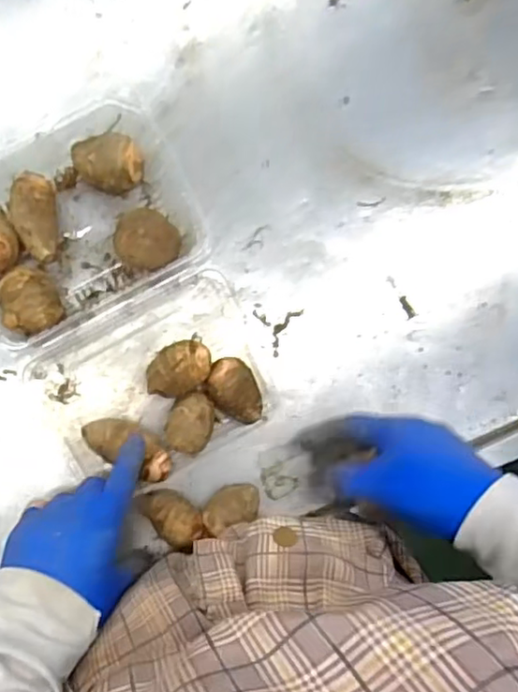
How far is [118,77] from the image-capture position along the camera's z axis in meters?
0.521

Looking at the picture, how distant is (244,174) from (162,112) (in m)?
0.079

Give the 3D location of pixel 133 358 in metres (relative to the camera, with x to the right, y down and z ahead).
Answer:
(-0.103, 0.012, 0.504)

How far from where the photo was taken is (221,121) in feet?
1.753

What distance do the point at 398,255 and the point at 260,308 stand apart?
120mm

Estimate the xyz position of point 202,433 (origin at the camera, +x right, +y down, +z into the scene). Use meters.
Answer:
(-0.044, 0.068, 0.474)

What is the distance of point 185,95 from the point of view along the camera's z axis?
0.531 m

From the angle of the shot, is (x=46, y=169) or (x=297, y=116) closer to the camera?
(x=46, y=169)

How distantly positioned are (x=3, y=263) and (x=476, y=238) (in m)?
0.374

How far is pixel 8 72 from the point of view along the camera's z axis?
0.508m

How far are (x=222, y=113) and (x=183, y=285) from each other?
135mm

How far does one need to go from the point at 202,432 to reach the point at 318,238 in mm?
183

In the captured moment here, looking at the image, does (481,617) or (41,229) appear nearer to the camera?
(481,617)

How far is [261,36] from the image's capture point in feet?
1.786

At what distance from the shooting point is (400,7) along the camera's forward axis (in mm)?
562

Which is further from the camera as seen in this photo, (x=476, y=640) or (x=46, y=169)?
(x=46, y=169)

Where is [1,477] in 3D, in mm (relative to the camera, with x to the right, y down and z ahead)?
(-210, 106, 478)

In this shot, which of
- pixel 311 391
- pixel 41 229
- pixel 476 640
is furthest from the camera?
pixel 311 391

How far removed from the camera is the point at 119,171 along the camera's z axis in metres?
0.479

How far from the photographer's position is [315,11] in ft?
1.808

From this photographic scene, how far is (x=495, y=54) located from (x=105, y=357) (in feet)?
1.274

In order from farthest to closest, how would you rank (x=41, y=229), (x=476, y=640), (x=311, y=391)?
(x=311, y=391), (x=41, y=229), (x=476, y=640)

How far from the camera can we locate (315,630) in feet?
0.770
